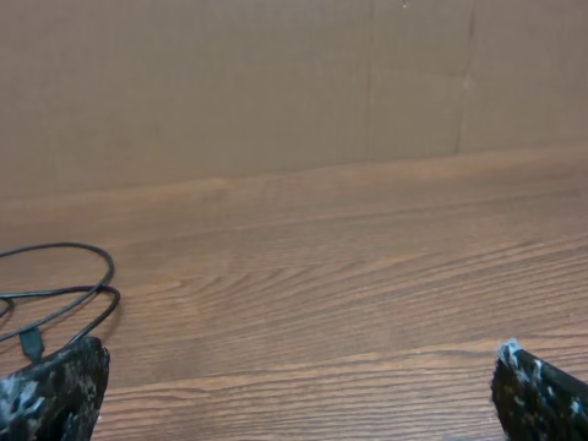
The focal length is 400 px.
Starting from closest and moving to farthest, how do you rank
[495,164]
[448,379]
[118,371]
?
1. [448,379]
2. [118,371]
3. [495,164]

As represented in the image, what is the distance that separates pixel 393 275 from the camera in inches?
15.02

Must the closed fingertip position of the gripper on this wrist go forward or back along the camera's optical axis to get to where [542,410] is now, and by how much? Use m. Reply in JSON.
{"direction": "back", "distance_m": 0.019}

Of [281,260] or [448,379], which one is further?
[281,260]

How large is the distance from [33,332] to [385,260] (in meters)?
0.330

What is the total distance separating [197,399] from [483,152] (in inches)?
22.21

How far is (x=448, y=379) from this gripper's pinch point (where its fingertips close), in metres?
0.225

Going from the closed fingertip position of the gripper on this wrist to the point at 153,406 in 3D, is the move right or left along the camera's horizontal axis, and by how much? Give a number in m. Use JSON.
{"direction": "left", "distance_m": 0.100}

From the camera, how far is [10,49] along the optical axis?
51.9 centimetres

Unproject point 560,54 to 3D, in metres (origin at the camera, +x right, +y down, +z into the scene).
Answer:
(0.395, -0.246, 0.574)

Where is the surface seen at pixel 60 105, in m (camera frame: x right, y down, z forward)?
(-0.322, -0.158, 0.555)

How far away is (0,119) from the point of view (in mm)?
559

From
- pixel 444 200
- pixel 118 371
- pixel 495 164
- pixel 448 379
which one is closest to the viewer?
pixel 448 379

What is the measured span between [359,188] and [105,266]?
1.083 ft

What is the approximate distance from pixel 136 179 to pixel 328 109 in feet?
1.014

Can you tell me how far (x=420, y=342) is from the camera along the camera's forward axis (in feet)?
1.011

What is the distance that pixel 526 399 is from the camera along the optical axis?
8.1 cm

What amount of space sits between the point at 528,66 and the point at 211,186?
19.86 inches

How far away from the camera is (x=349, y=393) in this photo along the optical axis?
274 millimetres

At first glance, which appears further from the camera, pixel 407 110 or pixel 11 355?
pixel 407 110

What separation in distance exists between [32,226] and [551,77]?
0.774m

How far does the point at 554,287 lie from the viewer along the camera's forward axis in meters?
0.348

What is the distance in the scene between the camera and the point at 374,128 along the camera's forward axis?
1.976 ft

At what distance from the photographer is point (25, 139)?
1.882 feet

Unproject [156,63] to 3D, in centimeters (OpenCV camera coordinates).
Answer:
(-18.5, -21.1, 53.8)

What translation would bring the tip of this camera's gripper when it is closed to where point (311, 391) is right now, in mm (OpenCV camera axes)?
(11, 86, 184)

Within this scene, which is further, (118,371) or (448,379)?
(118,371)
